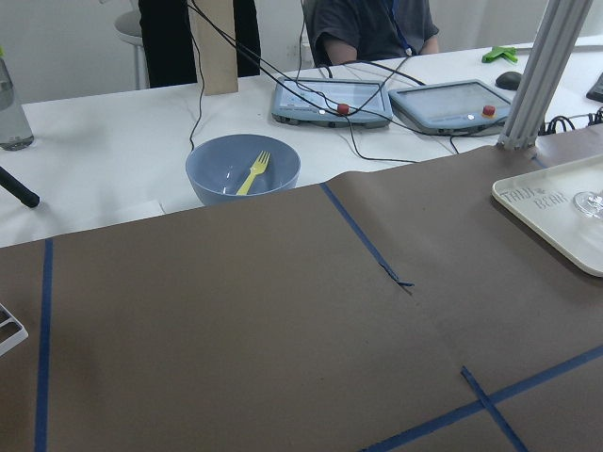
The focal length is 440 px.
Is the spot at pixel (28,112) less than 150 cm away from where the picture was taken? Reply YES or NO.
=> YES
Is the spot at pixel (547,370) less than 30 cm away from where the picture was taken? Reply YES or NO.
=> NO
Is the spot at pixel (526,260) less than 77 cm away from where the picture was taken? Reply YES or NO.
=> YES
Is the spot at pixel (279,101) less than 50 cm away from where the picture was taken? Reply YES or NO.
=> NO
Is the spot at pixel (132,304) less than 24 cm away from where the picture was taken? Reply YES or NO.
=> NO
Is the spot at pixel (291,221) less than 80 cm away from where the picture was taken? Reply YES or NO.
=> YES
